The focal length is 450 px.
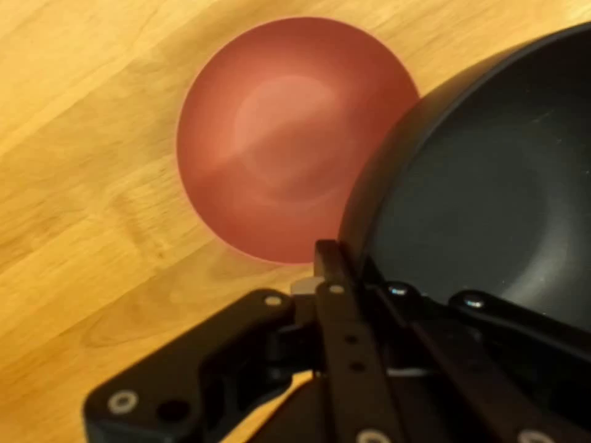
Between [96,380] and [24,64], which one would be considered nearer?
[24,64]

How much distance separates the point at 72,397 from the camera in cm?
44.5

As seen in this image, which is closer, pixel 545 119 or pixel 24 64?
pixel 545 119

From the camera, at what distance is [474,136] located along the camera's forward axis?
193 mm

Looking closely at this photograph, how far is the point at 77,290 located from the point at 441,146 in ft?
1.133

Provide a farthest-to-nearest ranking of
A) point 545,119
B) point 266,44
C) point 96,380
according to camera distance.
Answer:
point 96,380, point 266,44, point 545,119

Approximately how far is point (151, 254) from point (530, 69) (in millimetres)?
319

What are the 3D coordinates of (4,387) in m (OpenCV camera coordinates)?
(-0.293, 0.168, 0.431)

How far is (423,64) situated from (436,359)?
0.313 metres

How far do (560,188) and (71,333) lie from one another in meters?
0.408

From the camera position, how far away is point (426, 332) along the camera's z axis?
103 millimetres

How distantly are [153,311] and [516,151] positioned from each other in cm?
33.3

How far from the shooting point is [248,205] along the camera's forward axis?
0.371m

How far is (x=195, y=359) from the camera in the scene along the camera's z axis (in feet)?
0.312

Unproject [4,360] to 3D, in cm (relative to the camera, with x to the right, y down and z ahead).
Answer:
(-28.4, 13.7, 41.9)

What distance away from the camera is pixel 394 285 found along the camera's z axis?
0.132m

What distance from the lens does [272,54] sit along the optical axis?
0.322m

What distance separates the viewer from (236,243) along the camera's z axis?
0.335 m

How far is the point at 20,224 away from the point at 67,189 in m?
0.055

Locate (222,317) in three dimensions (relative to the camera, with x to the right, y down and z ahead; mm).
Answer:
(-18, 24, 111)

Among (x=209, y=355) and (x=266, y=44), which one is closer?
(x=209, y=355)

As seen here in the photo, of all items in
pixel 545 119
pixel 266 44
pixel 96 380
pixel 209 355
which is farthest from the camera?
pixel 96 380

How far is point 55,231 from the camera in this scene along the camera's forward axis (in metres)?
0.375
